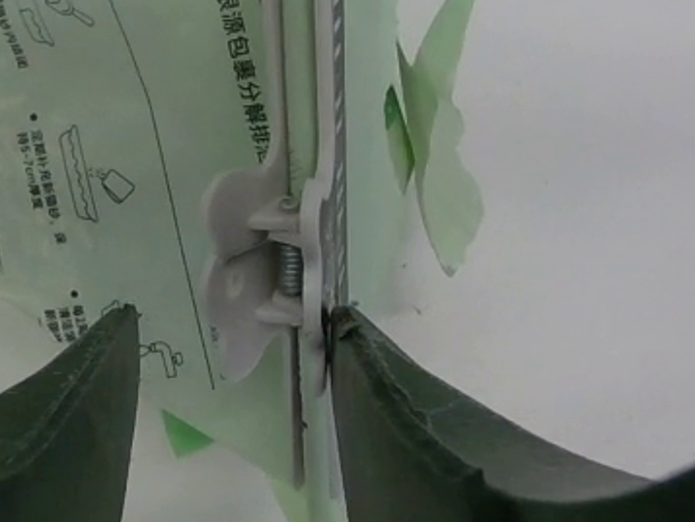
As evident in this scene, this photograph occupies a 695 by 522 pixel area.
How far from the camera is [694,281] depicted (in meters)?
0.483

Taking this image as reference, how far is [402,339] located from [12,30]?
244mm

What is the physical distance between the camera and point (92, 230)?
18.7cm

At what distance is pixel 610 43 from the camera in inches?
17.85

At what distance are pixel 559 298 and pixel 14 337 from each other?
0.923 ft

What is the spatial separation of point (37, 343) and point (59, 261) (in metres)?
0.109

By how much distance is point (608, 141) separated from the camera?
0.450 m

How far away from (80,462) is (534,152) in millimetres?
361

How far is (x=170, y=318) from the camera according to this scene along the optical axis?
7.64 inches

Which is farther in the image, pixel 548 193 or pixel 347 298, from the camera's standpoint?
pixel 548 193

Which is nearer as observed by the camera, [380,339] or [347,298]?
[380,339]

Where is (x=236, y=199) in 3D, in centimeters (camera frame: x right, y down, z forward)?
(-2.2, -1.2, 14.7)

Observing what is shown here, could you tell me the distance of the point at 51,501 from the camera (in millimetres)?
81

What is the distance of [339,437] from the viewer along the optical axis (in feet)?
0.463

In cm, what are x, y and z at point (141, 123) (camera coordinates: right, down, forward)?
(-5.0, -3.3, 17.9)

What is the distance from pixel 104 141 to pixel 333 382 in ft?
0.273

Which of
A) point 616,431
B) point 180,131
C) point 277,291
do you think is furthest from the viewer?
point 616,431

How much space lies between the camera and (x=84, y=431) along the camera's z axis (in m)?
0.098

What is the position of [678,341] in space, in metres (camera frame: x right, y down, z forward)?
(0.191, 0.047, 0.474)

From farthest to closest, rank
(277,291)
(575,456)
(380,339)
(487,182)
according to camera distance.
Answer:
1. (487,182)
2. (277,291)
3. (380,339)
4. (575,456)

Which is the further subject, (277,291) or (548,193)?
(548,193)

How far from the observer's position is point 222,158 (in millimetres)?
180

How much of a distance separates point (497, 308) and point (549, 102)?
0.387 ft
